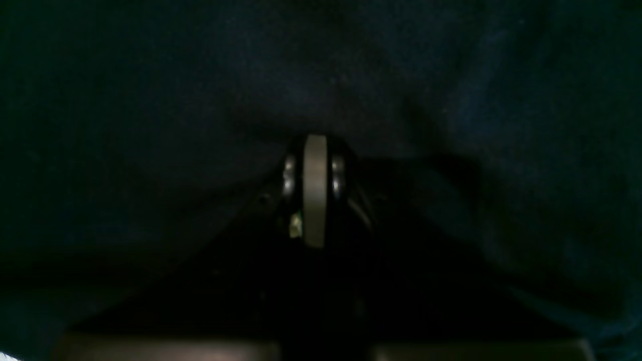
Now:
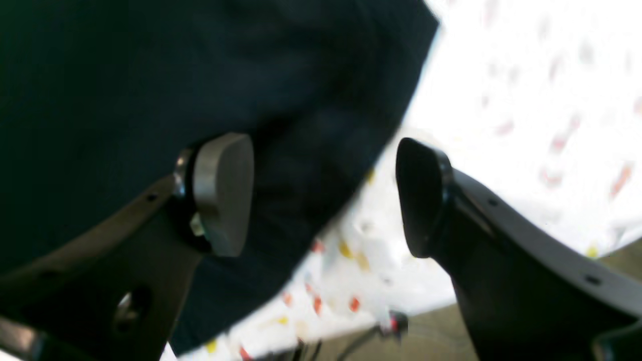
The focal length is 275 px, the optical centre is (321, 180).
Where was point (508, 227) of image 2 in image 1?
on the gripper
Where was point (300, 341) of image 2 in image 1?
out of view
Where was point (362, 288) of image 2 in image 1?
out of view
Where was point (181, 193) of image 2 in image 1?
on the gripper
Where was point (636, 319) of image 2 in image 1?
on the gripper
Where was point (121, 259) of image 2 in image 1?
on the gripper
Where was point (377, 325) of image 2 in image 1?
out of view
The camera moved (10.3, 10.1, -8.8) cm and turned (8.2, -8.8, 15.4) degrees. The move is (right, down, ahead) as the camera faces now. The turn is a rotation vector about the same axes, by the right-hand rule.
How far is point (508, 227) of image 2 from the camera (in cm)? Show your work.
Match in image 1: it moves with the camera, so can't triangulate
Estimated depth ~ 6.3 cm
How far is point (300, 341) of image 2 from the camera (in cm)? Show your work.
Match in image 1: out of view, so can't triangulate
Estimated depth ~ 19.5 cm
